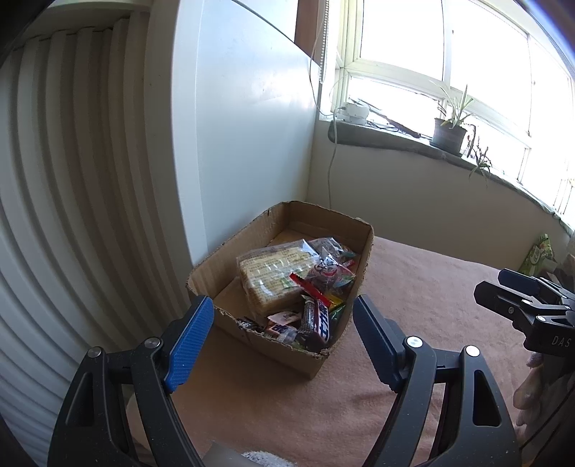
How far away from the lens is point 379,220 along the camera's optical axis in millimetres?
775

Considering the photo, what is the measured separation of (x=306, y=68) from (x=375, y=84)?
0.974 meters

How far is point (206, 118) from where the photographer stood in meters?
0.203

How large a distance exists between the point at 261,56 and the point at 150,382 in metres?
0.381

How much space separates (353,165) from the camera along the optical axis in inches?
28.36

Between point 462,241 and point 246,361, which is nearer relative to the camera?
point 246,361

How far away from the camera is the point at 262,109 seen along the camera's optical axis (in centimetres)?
31.6

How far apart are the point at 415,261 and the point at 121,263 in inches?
20.14

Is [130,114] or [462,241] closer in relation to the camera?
[130,114]

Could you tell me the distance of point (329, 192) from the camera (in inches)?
31.22

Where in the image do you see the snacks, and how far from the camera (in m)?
(306, 284), 0.249 m

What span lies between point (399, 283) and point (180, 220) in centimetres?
33.0

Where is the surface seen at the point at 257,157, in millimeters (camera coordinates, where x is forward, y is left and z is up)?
(356, 43, 138)

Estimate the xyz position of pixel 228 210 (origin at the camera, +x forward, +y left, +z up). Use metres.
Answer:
(0.311, 0.079, 0.041)

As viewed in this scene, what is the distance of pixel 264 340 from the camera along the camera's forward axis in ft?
0.580

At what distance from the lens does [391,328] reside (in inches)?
3.06

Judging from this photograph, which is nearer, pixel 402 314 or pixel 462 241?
pixel 402 314

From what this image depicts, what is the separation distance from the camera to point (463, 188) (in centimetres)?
60.0

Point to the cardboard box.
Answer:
[359,259]
